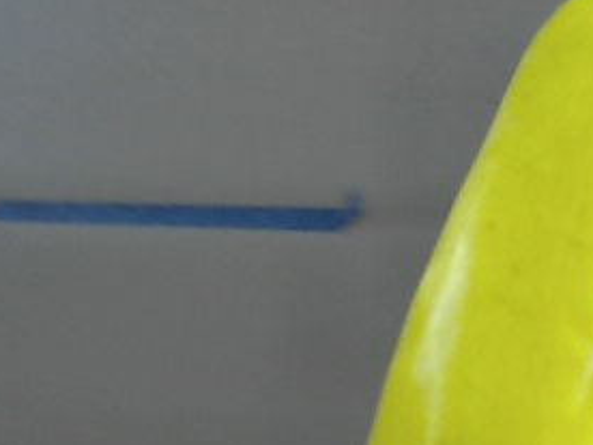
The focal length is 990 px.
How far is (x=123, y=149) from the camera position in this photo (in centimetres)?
45.2

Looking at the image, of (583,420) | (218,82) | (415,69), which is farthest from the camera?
(218,82)

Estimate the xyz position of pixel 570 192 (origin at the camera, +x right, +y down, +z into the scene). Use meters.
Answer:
(0.036, -0.004, 0.128)

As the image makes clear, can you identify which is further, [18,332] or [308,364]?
[18,332]

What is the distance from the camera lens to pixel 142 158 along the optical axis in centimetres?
44.7

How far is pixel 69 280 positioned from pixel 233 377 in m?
0.09

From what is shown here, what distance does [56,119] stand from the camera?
0.47 m

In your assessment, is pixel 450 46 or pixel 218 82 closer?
pixel 450 46

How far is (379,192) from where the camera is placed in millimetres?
404

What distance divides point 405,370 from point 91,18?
38.5 centimetres

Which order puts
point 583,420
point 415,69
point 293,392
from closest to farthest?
point 583,420 → point 293,392 → point 415,69

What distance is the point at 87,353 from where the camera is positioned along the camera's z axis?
16.75 inches

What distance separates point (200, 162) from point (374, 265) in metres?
0.09

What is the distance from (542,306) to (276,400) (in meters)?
0.28

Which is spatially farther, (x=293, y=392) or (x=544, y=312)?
(x=293, y=392)

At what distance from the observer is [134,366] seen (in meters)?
0.42

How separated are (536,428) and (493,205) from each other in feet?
0.10

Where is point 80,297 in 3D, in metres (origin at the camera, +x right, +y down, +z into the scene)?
(-0.092, 0.032, 0.435)

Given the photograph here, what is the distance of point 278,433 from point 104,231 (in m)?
0.12

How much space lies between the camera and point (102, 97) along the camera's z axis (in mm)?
464

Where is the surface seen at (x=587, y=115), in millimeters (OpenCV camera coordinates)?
(40, -15, 134)

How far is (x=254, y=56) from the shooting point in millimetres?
444

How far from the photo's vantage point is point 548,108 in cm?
13.8
